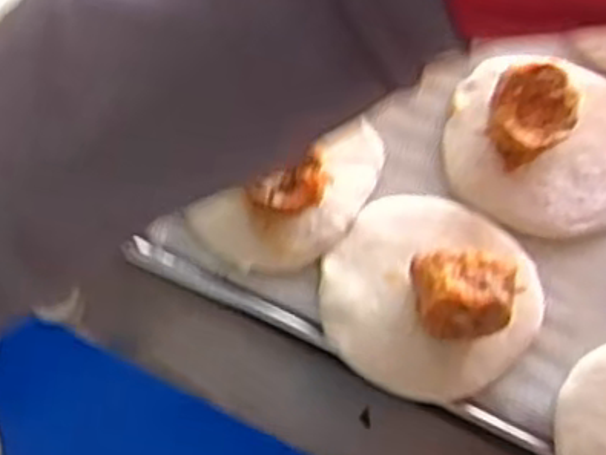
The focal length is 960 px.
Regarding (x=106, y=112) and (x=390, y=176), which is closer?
(x=106, y=112)

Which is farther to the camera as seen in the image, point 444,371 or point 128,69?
point 444,371

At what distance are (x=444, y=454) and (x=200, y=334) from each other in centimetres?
14.0

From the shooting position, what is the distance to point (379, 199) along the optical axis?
468mm

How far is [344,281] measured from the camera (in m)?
0.45

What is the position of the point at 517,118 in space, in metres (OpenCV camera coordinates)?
(0.097, -0.050, 0.460)

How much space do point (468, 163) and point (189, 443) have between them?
198 millimetres

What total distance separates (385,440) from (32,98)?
298mm

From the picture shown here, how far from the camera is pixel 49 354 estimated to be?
0.48m

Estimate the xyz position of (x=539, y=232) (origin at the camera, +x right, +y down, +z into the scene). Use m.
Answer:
(0.111, 0.003, 0.477)

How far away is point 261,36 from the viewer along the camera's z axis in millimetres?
277

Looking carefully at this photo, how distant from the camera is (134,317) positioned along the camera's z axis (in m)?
0.49

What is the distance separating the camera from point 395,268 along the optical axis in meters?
0.46

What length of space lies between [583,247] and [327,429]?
0.506 ft

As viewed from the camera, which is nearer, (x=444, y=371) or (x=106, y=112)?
(x=106, y=112)

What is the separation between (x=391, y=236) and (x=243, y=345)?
102 mm

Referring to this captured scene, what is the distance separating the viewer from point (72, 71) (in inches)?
10.77

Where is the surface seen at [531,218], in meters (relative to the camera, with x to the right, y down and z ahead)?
(0.107, -0.004, 0.476)

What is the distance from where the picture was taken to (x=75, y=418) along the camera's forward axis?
480mm

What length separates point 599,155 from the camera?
0.48 metres

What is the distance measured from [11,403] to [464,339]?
0.23m
